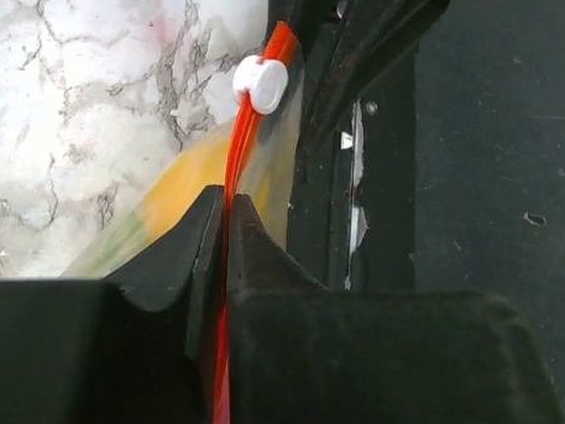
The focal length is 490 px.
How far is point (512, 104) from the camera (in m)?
0.501
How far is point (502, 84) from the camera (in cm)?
50.5
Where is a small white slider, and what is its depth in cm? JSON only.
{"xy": [262, 78], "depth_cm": 13.8}
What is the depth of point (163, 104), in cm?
40.2
